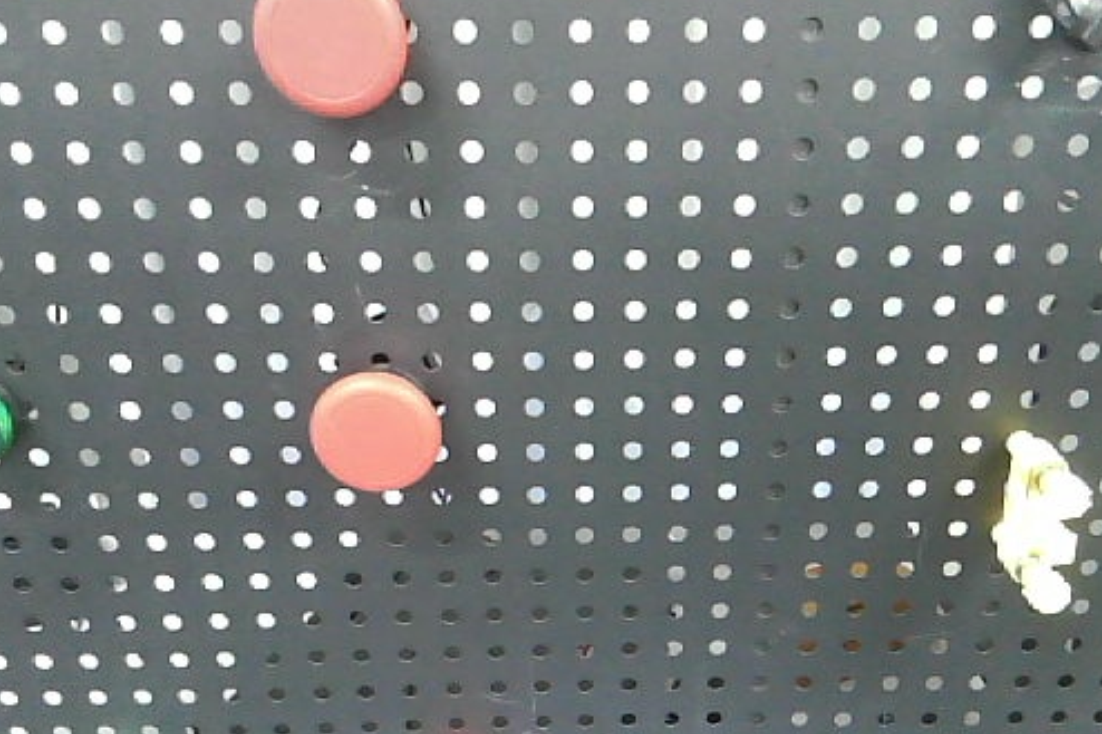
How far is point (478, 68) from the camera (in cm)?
30.6
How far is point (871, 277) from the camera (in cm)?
33.3
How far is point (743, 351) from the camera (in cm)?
34.1
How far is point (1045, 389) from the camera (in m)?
0.353
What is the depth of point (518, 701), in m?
0.402
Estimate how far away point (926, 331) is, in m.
0.342
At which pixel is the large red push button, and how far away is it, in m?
(335, 43), 0.280 m
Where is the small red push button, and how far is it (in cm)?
(373, 431), 32.6 cm
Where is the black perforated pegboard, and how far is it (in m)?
(697, 500), 0.366 m
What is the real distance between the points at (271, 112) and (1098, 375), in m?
0.265
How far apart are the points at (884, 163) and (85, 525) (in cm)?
27.9
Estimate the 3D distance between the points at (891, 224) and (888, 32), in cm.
5.3
